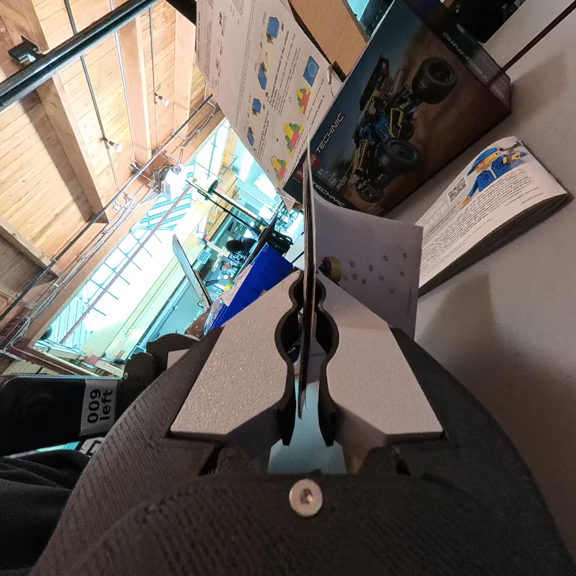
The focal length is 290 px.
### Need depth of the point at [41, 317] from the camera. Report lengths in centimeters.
Around 483 centimeters

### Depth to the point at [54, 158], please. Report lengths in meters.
Around 3.94 meters

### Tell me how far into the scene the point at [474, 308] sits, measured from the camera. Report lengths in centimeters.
Around 17 centimeters

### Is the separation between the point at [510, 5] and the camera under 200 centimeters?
Yes

